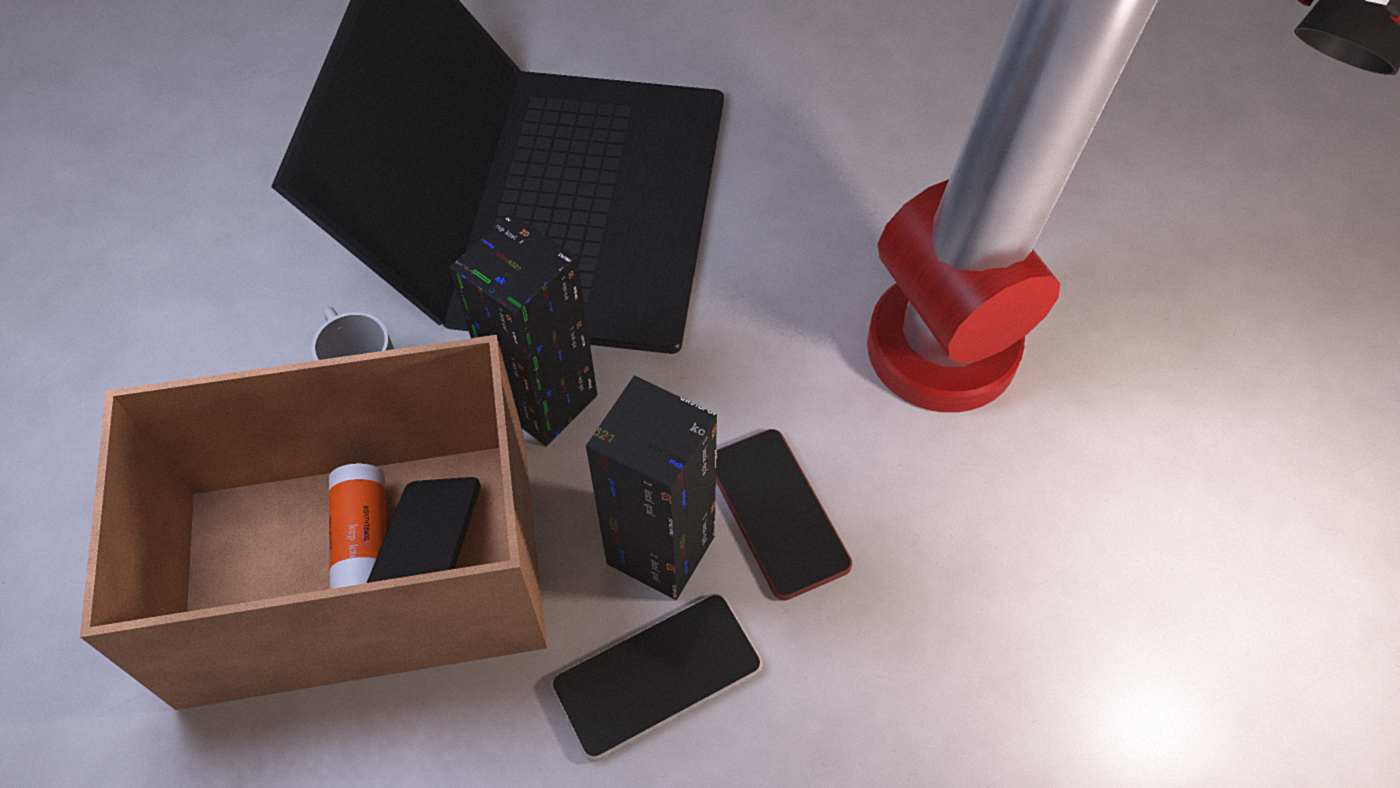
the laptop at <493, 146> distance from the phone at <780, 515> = 0.513m.
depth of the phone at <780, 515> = 1.028m.
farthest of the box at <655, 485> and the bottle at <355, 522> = The bottle.
